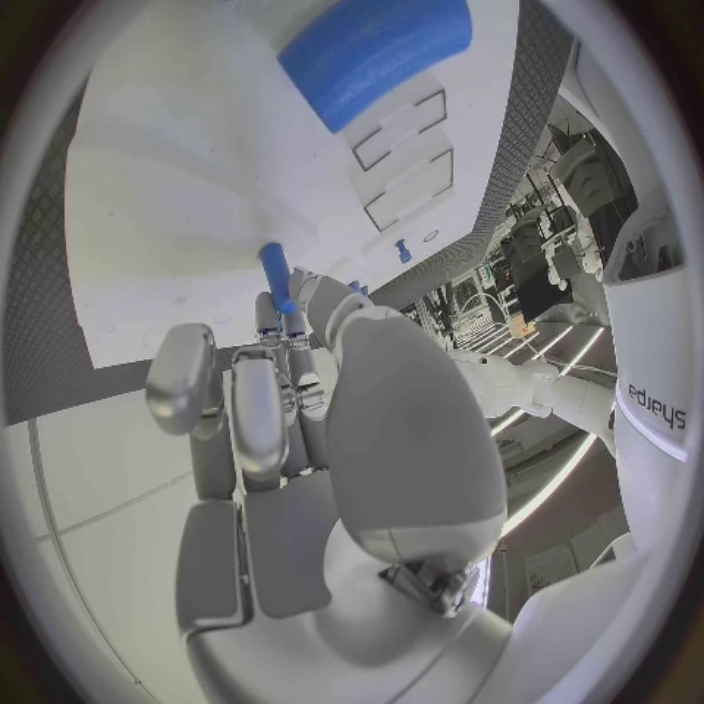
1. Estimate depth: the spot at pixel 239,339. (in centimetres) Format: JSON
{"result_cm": 26.4}
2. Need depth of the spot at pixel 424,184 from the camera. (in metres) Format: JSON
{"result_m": 0.112}
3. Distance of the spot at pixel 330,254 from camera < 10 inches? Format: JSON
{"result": true}
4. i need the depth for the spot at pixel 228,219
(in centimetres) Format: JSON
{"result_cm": 9.1}
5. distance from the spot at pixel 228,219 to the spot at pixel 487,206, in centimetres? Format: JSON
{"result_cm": 31.4}
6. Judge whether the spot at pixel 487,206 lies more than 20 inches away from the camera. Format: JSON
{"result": false}
